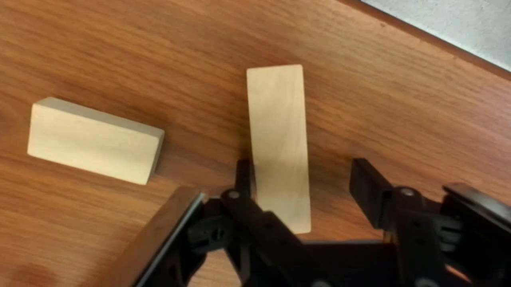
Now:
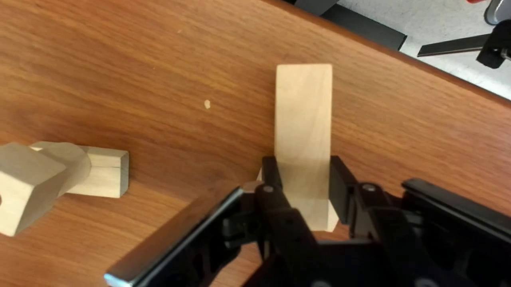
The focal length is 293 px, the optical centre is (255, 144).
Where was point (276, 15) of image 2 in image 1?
out of view
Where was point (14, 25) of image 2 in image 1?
out of view
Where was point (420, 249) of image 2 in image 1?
on the gripper
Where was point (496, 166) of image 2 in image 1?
[359, 93]
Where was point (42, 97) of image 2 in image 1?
out of view
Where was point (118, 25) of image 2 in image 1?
out of view
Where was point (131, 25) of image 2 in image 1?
out of view
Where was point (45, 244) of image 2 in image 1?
out of view
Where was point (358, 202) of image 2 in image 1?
on the gripper
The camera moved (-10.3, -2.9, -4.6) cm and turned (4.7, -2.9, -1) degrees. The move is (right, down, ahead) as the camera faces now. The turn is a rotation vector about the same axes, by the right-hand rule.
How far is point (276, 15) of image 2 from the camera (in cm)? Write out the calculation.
Match in image 1: out of view, so can't triangulate
Depth ≈ 18.2 cm
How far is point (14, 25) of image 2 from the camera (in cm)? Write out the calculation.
Match in image 1: out of view, so can't triangulate
Depth ≈ 18.5 cm
